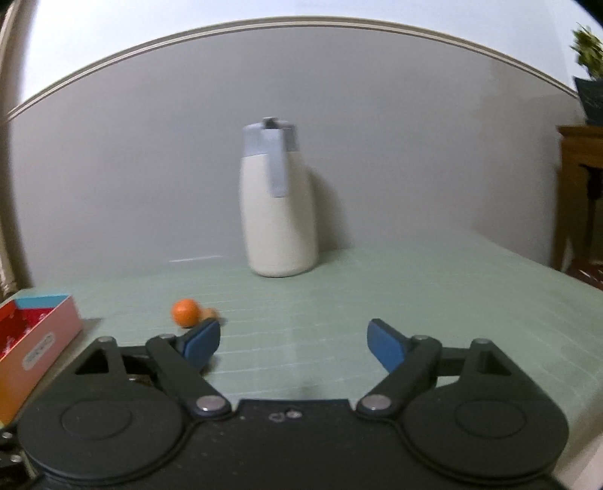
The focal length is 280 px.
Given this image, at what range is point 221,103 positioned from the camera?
527 mm

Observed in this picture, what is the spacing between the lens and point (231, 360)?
0.917 ft

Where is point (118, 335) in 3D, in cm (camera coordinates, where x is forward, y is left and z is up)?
(33.0, 25.2, -11.4)

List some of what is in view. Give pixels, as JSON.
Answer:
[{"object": "wooden cabinet", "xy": [580, 196]}]

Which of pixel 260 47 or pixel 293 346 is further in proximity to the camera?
pixel 260 47

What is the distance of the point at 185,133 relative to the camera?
1.761ft

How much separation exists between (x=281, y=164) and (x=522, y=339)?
0.40 m

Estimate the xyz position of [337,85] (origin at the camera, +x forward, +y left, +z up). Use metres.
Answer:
(0.537, -0.092, 0.377)

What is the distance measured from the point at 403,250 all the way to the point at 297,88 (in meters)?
0.42

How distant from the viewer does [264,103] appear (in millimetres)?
536

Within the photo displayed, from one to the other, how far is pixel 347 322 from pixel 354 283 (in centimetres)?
12.2

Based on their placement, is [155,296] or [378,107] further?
[378,107]

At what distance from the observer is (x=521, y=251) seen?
694 mm

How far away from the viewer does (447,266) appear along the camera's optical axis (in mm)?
461

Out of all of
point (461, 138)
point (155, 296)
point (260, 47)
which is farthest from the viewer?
point (461, 138)

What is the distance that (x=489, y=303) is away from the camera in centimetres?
31.7

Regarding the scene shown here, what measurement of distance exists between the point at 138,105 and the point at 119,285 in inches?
16.11

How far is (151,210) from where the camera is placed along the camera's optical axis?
0.57 metres
